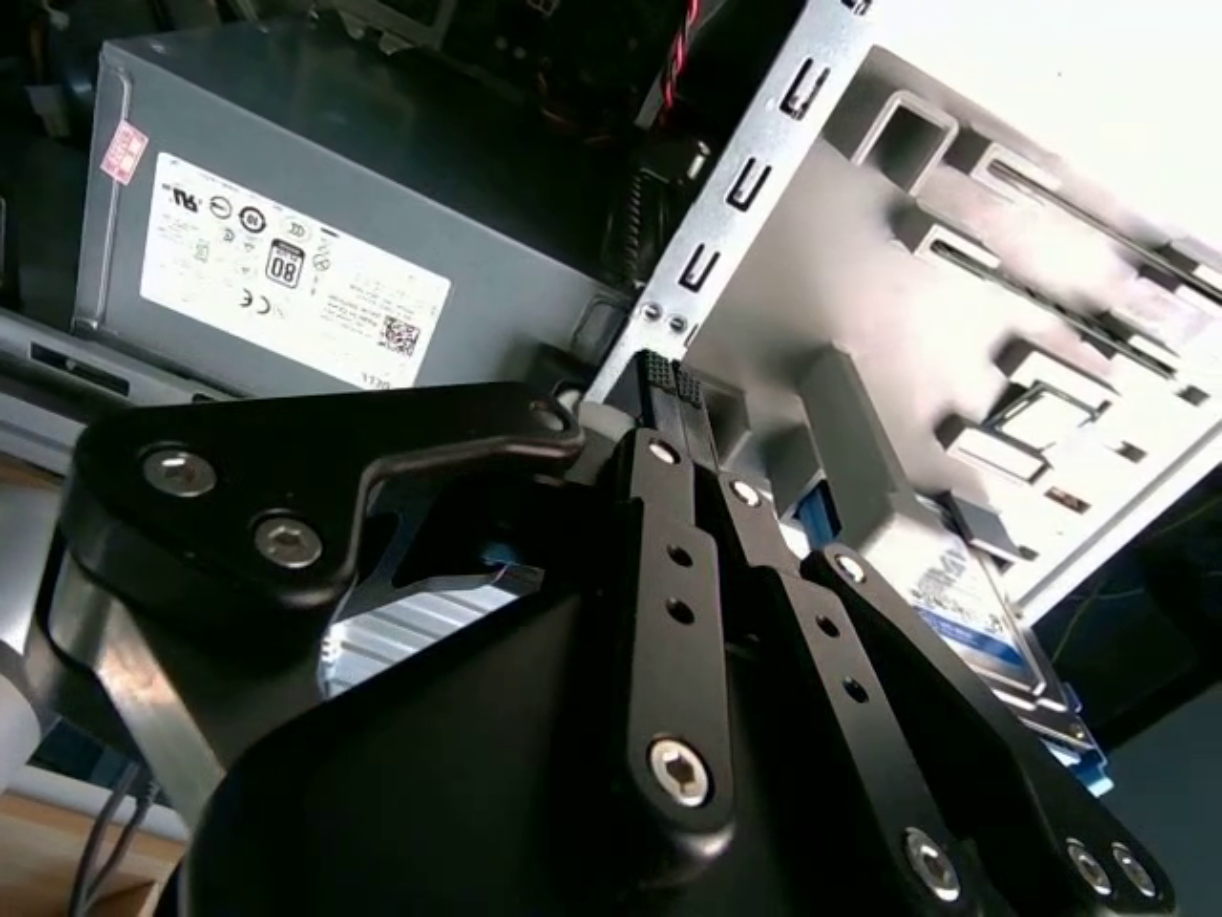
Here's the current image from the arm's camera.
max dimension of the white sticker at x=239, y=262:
8cm
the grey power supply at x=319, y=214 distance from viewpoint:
19cm
